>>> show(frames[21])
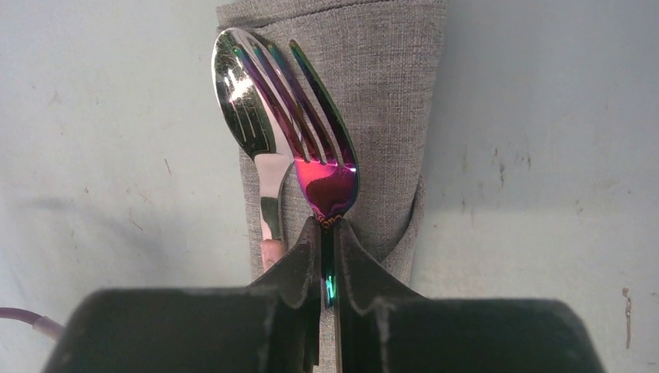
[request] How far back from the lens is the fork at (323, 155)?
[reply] 12.3 cm.
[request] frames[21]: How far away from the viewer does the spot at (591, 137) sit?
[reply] 11.3 cm.
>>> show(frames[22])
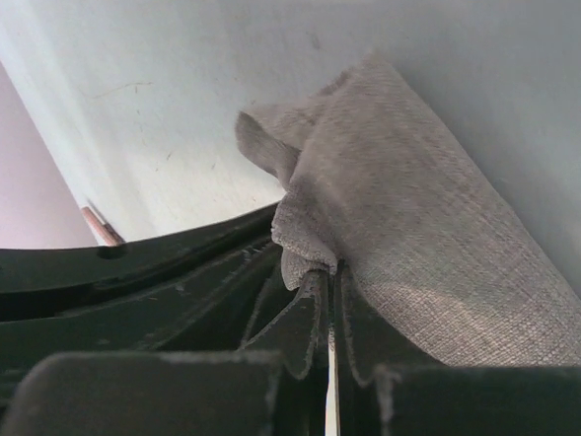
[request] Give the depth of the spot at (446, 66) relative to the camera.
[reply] 12.2 cm.
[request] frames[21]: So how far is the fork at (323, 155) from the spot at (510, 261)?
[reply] 8.8 cm.
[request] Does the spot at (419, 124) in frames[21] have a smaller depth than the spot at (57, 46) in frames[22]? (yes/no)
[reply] Yes.
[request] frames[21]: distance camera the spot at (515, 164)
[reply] 12.6 cm.
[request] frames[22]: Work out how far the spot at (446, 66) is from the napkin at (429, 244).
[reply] 5.3 cm.
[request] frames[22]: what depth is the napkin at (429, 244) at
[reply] 12.8 cm.
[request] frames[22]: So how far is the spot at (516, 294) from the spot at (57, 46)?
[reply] 39.3 cm.
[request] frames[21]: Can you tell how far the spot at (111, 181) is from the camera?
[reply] 24.5 cm.
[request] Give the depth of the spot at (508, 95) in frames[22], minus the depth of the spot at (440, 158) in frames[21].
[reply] -2.6 cm.
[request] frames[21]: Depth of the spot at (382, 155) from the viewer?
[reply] 12.7 cm.
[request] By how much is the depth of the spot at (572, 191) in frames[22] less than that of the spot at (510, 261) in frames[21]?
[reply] 2.7 cm.
